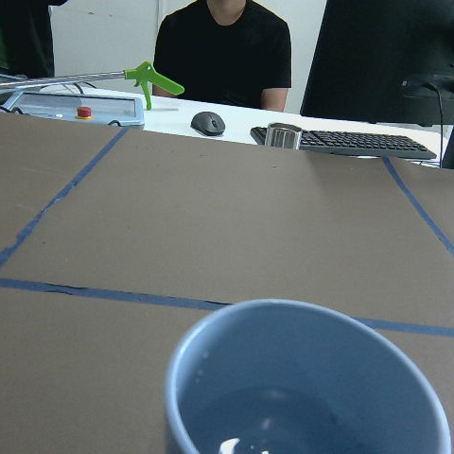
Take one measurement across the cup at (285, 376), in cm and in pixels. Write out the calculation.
Physical size ≈ 7.7 cm
Opposite edges: (166, 376), (424, 376)
Size in the image = 424 − 166 = 258 px
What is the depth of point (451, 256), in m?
0.434
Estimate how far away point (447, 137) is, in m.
0.867
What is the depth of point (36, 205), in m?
0.419
